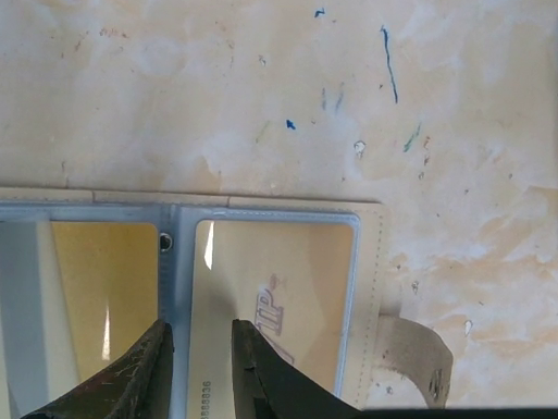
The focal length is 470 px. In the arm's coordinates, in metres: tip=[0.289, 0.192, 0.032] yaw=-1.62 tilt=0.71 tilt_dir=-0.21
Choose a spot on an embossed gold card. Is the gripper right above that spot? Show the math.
Embossed gold card: pixel (299, 272)
Going straight down, the gripper lands at: (198, 314)
Offset right in the picture ≈ 0.036 m
Offset up in the picture ≈ 0.014 m
Picture right, in the arm's axes = (cos(yaw), sin(yaw)) = (cos(-1.62), sin(-1.62)) = (-0.049, -0.999)
Picture up, in the arm's axes = (-sin(yaw), cos(yaw)) = (0.999, -0.049)
Move = offset right × picture right + offset up × picture up = 0.036 × (-0.049, -0.999) + 0.014 × (0.999, -0.049) = (0.012, -0.037) m
Goal = tip + move = (0.289, 0.192) + (0.012, -0.037) = (0.301, 0.155) m
Length of the move = √(0.012² + (-0.037)²) = 0.039 m
Lined up (within 0.02 m)? 0.039 ≥ 0.02, so no
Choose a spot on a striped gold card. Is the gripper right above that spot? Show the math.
Striped gold card: pixel (103, 282)
Going straight down, the gripper lands at: (198, 314)
Offset right in the picture ≈ -0.032 m
Offset up in the picture ≈ 0.012 m
Picture right, in the arm's axes = (cos(yaw), sin(yaw)) = (cos(-1.62), sin(-1.62)) = (-0.049, -0.999)
Picture up, in the arm's axes = (-sin(yaw), cos(yaw)) = (0.999, -0.049)
Move = offset right × picture right + offset up × picture up = -0.032 × (-0.049, -0.999) + 0.012 × (0.999, -0.049) = (0.014, 0.031) m
Goal = tip + move = (0.289, 0.192) + (0.014, 0.031) = (0.303, 0.223) m
Length of the move = √(0.014² + 0.031²) = 0.034 m
Lined up (within 0.02 m)? 0.034 ≥ 0.02, so no
